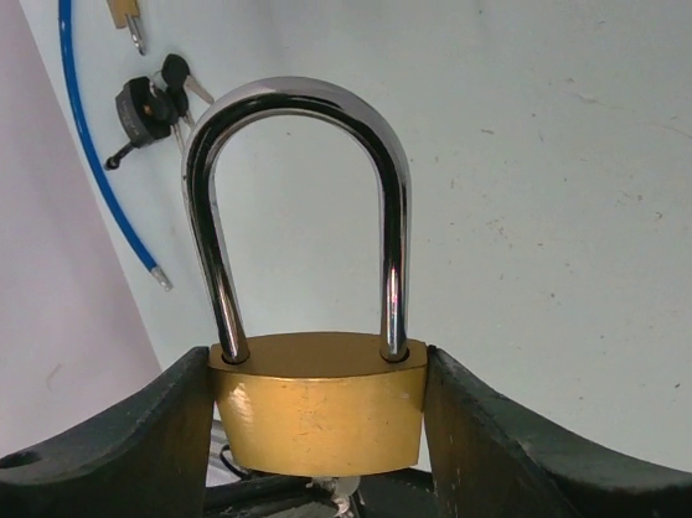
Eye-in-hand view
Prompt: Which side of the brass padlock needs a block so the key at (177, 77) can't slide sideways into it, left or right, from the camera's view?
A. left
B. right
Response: A.

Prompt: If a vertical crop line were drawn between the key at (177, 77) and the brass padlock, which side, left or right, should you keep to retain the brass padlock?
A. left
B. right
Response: B.

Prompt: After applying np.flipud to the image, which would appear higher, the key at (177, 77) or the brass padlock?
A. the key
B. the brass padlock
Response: B.

